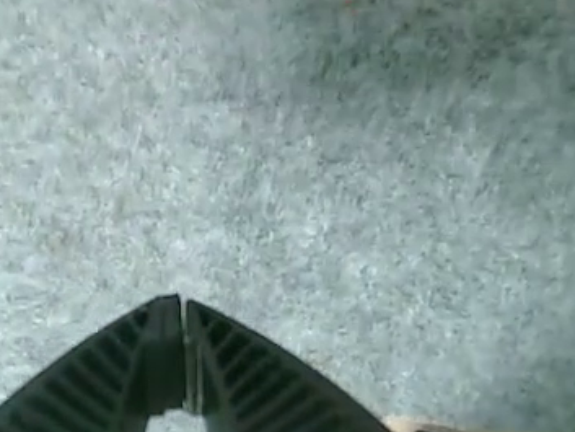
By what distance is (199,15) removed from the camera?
170mm

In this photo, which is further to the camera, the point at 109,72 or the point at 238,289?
the point at 238,289

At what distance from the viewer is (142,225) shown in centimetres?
18.8

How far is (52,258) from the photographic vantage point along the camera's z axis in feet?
0.627

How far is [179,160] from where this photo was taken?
18.2 centimetres

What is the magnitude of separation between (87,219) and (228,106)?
0.156ft

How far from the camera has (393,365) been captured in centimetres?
20.3

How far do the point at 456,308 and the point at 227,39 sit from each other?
0.301 feet

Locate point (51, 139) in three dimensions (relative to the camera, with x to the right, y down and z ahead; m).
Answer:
(-0.059, -0.019, 0.179)

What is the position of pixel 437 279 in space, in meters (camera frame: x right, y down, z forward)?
(0.039, 0.016, 0.195)

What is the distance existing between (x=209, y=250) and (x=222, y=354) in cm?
7.8

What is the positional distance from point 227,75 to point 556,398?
12.6cm

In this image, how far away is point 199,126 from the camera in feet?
0.589

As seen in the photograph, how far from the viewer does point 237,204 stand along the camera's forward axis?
187mm

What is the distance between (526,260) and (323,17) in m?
0.082

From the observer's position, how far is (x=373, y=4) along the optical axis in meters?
0.171

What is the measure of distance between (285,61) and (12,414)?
10.7cm

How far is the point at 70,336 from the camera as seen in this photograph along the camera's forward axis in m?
0.199

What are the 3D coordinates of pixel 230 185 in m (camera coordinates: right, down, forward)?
(-0.014, -0.008, 0.185)

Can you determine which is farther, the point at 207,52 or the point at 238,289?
the point at 238,289
